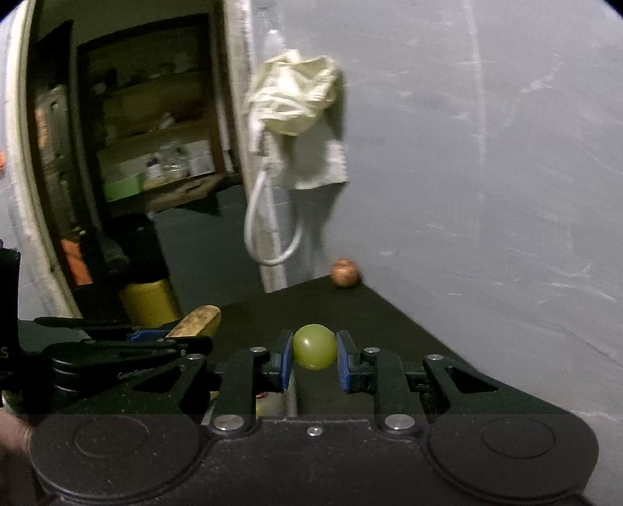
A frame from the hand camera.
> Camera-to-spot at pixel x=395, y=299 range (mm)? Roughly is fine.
583 millimeters
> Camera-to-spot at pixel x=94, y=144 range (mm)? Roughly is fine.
1408 millimeters
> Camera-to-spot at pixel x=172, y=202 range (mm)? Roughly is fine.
1080 millimeters
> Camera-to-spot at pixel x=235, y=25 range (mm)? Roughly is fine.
607 millimeters
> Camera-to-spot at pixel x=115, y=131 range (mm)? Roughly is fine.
1483 millimeters
